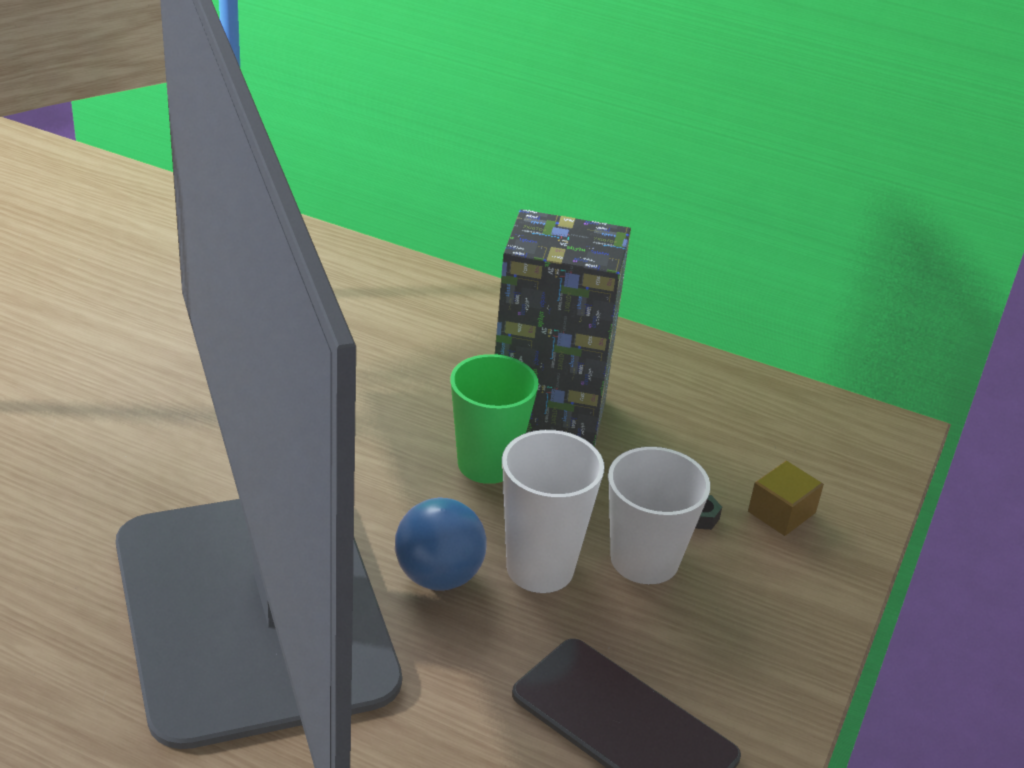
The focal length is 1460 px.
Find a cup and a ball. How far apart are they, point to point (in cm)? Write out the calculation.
Cup: pixel (488, 422), depth ≈ 111.4 cm
Ball: pixel (440, 544), depth ≈ 102.3 cm
Offset across the image ≈ 8.9 cm
Depth offset = 111.4 − 102.3 = 9.1 cm
Total distance = √(offset across the image² + depth offset²) = √(8.9² + 9.1²) = 12.7 cm
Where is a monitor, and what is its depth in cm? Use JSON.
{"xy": [273, 447], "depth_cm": 79.0}
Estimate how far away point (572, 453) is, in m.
1.06
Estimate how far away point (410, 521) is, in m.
1.04
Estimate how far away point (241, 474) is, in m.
0.95
